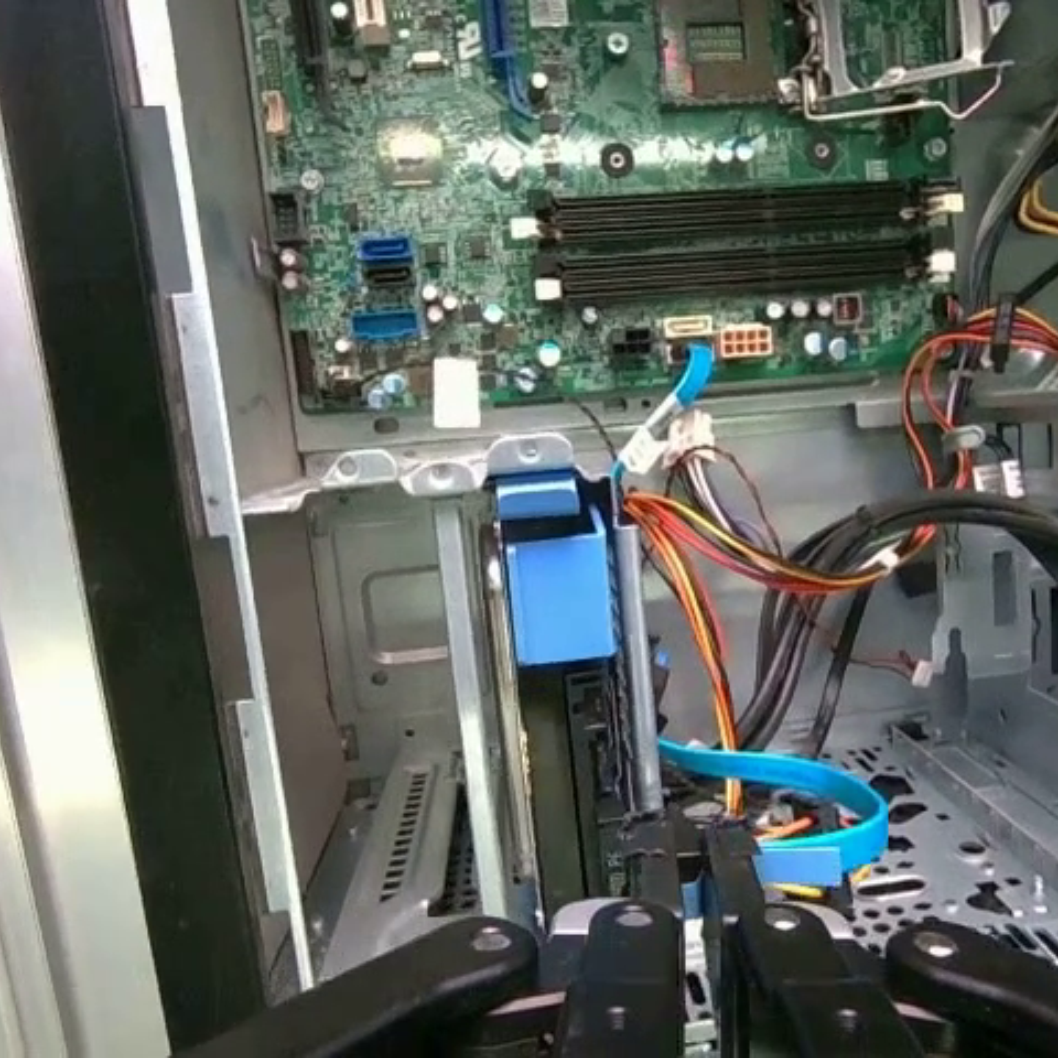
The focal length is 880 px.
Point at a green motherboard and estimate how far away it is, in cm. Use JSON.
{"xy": [552, 192], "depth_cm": 29.5}
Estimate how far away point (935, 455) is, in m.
0.347
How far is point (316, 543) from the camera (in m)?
0.336
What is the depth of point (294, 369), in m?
0.309
